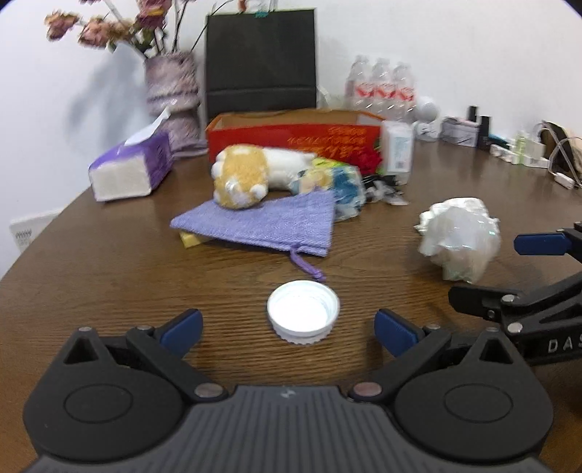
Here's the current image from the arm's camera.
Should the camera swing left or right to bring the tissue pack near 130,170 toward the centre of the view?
Left

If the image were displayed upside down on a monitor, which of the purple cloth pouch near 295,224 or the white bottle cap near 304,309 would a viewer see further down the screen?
The purple cloth pouch

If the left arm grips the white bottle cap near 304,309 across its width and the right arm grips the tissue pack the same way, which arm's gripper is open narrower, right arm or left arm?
Left arm

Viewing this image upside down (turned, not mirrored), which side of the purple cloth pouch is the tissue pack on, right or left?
Right

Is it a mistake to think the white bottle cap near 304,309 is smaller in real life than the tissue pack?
No

